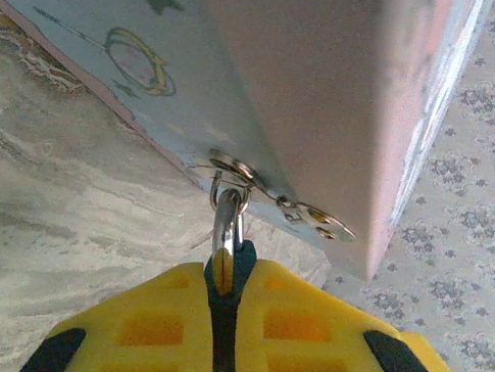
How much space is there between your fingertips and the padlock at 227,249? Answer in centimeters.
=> 1.4 cm.
